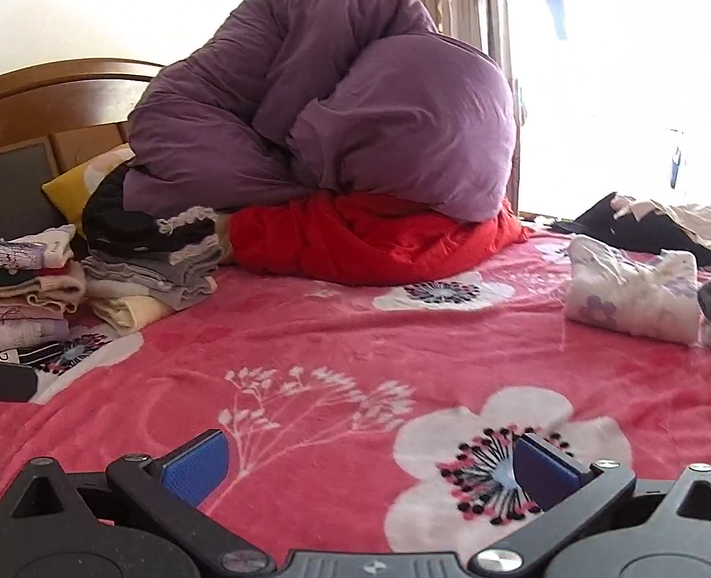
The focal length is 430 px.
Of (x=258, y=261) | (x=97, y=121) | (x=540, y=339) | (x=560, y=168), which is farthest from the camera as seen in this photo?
(x=560, y=168)

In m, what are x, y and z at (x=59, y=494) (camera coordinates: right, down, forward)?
(-0.061, 0.039, 0.065)

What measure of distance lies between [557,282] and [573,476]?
0.71 meters

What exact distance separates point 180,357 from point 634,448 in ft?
1.71

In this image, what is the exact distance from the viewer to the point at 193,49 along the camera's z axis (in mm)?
1467

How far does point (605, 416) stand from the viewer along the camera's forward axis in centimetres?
36.9

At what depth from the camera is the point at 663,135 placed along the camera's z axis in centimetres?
264.0

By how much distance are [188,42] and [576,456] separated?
180.4cm

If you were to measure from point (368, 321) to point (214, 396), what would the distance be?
0.23m

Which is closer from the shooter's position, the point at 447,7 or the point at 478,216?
the point at 478,216

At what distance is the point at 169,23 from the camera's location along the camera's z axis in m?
1.34

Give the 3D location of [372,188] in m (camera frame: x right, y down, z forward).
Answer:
(0.029, -0.179, 0.759)

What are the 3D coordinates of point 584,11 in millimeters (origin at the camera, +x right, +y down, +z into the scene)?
(1735, -2230, 2531)

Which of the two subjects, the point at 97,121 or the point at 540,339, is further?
the point at 97,121

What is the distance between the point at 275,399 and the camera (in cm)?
43.6

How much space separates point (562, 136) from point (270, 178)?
3.02m

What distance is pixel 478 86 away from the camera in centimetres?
71.3

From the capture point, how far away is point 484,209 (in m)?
0.81

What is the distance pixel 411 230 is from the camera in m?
0.75

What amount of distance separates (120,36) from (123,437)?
1444 millimetres

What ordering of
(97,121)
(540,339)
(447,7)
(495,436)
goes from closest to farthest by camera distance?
(495,436) < (540,339) < (97,121) < (447,7)

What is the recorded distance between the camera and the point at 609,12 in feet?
8.01

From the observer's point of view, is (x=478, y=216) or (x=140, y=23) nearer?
(x=478, y=216)
